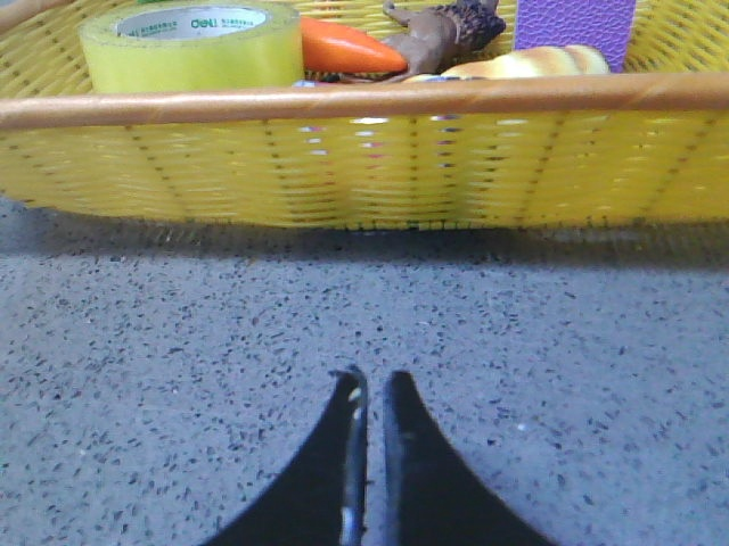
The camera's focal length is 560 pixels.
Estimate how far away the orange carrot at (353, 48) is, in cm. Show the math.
Physical size: about 2.6 cm
Opposite edges: (352, 74), (354, 29)
Size in pixels = sqrt((354 - 352)^2 + (74 - 29)^2) = 45 px
Depth = focal length * physical size / size in pixels = 560 * 2.6 / 45 = 32.4 cm
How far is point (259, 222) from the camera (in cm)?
22.7
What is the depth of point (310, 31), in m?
0.34
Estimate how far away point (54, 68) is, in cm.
30.1
